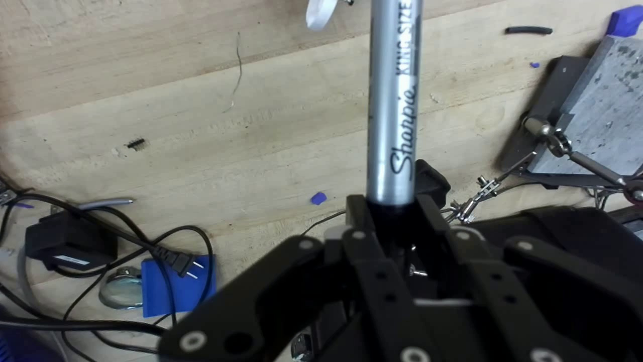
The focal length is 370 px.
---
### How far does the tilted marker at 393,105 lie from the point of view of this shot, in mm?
150mm

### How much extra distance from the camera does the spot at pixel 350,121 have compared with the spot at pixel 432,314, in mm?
267mm

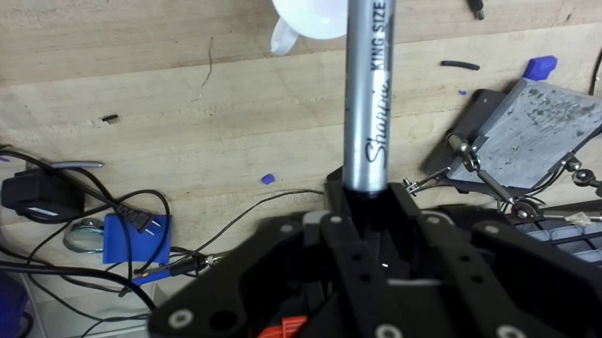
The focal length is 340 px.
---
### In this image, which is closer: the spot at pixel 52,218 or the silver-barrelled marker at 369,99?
The silver-barrelled marker at 369,99

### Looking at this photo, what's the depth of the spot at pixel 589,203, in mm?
632mm

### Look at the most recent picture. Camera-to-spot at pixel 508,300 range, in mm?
78mm

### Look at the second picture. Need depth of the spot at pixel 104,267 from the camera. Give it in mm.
528mm

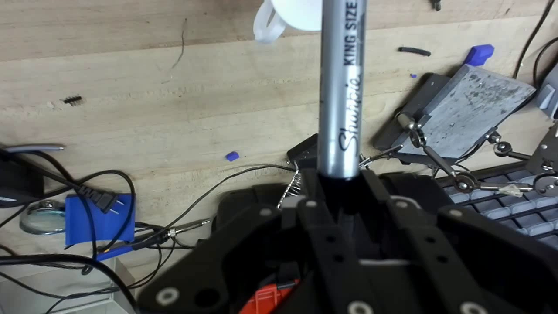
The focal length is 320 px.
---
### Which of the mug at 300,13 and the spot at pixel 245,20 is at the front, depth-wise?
The mug at 300,13

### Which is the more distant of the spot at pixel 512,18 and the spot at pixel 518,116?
The spot at pixel 518,116

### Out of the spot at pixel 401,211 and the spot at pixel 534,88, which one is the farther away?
The spot at pixel 534,88

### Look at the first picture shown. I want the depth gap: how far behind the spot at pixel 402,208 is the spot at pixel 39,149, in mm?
156mm

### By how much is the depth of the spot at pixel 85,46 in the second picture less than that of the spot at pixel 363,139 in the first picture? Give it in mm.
83mm

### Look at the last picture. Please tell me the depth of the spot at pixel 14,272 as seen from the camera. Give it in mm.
493mm

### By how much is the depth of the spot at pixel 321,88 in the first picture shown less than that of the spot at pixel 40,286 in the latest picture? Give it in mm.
165mm

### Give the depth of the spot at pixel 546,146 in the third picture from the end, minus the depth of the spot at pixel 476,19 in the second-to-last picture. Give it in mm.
60mm

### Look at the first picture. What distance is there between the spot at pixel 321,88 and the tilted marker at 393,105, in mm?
190mm

